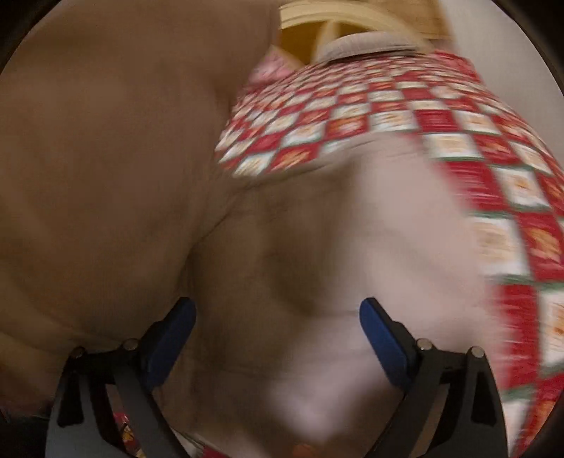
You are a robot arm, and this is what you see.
- Tell me which of the point at x=302, y=67 and the point at x=431, y=150 is more distant from the lens.
- the point at x=302, y=67
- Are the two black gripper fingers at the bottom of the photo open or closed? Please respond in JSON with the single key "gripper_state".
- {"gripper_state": "open"}
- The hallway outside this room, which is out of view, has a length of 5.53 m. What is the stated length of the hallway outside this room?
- The stated length of the hallway is 5.53 m.
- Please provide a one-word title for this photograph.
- Bedding
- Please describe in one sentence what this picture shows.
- Two black gripper fingers are positioned before beige fabric on a bed with a red and white checked cover, while a large, blurred beige shape fills the left side of the view.
